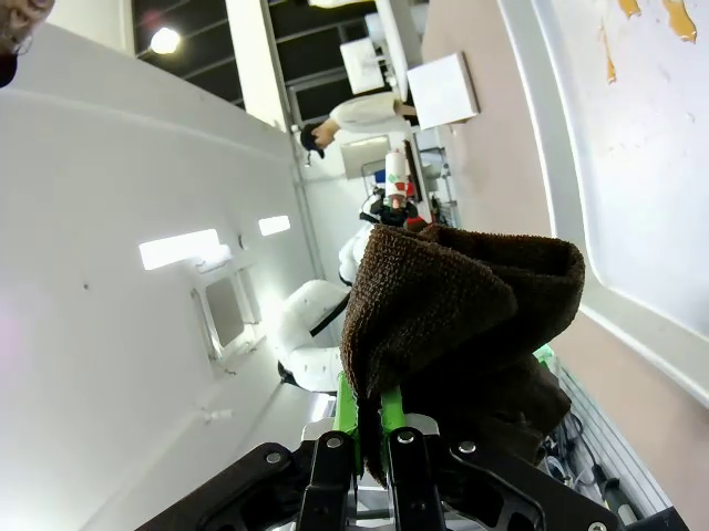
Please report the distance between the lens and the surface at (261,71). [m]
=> 5.55
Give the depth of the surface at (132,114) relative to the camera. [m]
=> 2.50
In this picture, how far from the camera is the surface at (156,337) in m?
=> 2.39
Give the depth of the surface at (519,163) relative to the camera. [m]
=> 0.46
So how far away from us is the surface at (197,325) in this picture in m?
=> 2.87
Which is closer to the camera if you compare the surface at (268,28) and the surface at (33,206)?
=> surface at (33,206)
